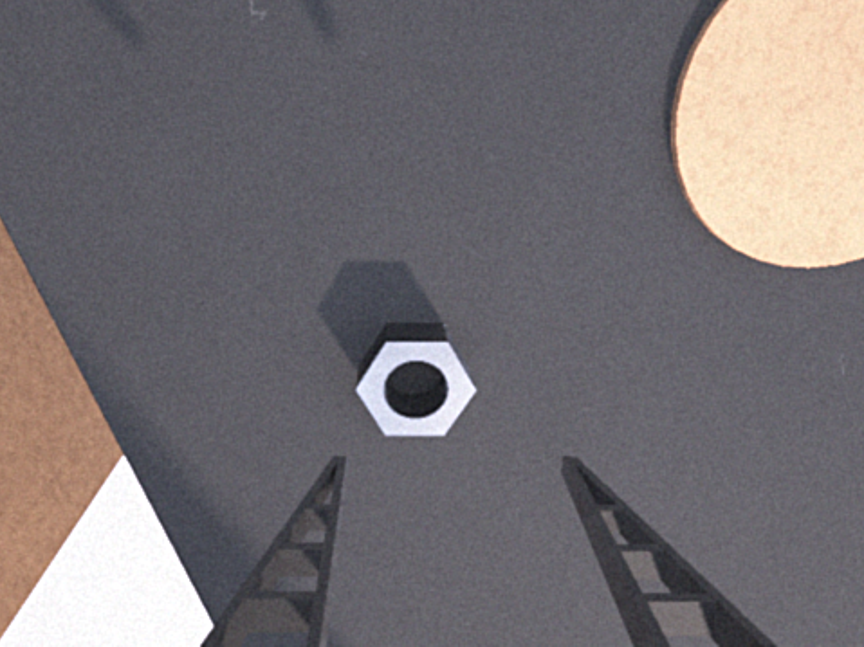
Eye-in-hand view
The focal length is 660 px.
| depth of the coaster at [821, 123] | 19 cm |
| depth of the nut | 22 cm |
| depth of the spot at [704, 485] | 24 cm |
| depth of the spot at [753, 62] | 18 cm |
